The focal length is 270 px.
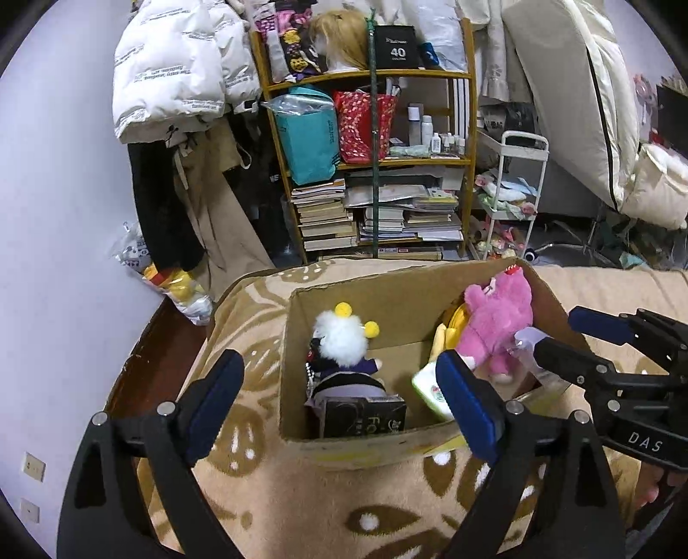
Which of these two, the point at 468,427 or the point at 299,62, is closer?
the point at 468,427

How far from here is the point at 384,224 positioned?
0.993 metres

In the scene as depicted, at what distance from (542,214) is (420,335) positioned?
55.69 inches

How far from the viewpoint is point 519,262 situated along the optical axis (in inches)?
9.21

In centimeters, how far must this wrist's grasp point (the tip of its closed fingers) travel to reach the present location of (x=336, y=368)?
11.6

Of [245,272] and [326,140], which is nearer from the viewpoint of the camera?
[326,140]

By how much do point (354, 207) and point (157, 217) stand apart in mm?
689

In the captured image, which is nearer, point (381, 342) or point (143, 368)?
point (381, 342)

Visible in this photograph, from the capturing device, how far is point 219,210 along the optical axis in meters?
0.826

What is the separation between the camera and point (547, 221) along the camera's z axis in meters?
1.133

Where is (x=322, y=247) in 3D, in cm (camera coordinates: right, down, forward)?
(-7.0, -13.1, 104.1)

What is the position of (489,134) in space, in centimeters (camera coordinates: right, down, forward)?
(52.2, -51.2, 72.2)

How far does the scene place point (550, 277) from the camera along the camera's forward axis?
357mm

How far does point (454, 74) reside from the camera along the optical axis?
0.601 metres

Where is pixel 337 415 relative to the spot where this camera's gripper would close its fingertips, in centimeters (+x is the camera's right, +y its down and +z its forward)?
(-0.2, 6.2, 4.3)

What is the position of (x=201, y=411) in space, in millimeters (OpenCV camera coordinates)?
(-44, 41, 68)

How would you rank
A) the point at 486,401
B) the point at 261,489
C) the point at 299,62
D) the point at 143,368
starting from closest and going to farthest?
the point at 486,401
the point at 261,489
the point at 299,62
the point at 143,368

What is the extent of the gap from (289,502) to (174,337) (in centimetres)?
103.1

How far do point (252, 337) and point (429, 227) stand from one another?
0.865m

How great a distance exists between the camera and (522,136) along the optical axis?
1.899ft

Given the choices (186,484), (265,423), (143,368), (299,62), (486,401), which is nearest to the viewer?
(186,484)

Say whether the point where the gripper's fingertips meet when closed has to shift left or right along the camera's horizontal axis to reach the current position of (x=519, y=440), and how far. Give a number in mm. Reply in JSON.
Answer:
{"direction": "right", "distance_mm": 51}

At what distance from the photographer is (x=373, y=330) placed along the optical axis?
0.821 ft

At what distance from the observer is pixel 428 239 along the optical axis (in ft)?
3.302

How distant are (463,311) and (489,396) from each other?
0.594 ft

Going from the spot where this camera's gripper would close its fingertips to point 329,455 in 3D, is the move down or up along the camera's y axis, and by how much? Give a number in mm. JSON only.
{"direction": "down", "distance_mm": 83}

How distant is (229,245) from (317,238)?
1.114 ft
